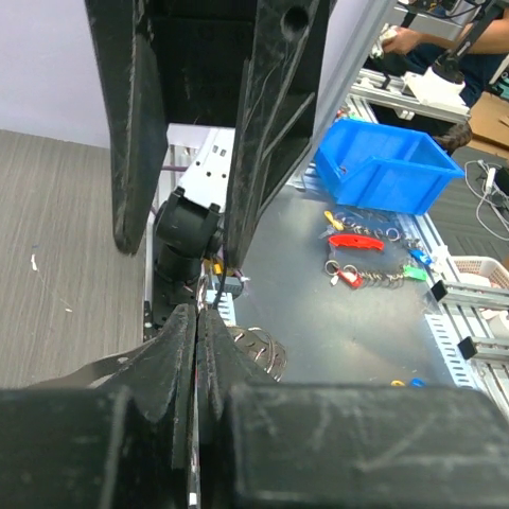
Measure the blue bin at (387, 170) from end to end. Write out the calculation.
Physical size ≈ 25.6 cm
Edge pixels: (315, 156), (450, 180)
Apparent size = √((450 - 315)² + (180 - 156)²) = 137 px
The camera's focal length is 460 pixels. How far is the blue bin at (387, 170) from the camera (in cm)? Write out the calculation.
Depth = focal length · physical size / apparent size = 460 · 25.6 / 137 = 86.0 cm
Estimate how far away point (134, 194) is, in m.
0.16
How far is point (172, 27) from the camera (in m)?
0.18
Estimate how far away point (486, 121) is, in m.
3.83
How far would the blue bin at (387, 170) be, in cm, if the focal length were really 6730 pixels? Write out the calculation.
Depth = focal length · physical size / apparent size = 6730 · 25.6 / 137 = 1257.6 cm
